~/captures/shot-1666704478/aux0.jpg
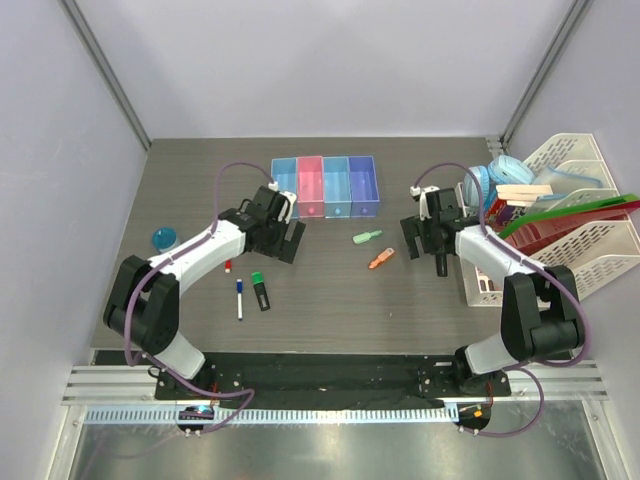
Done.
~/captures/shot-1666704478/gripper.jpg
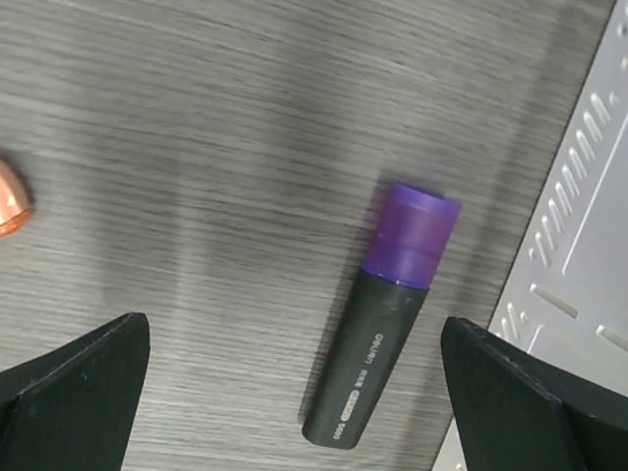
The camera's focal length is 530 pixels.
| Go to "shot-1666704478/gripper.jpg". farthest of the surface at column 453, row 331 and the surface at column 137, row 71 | surface at column 137, row 71 |
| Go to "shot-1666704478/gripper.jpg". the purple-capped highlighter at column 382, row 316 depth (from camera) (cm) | 18.5 |
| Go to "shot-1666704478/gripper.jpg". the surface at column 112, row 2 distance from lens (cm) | 15.9 |
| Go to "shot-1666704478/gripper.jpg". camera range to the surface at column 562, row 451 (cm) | 8.0 |
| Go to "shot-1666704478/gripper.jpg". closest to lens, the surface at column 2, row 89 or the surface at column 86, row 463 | surface at column 86, row 463 |
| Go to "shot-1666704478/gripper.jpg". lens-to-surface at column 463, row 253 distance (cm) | 20.3 |
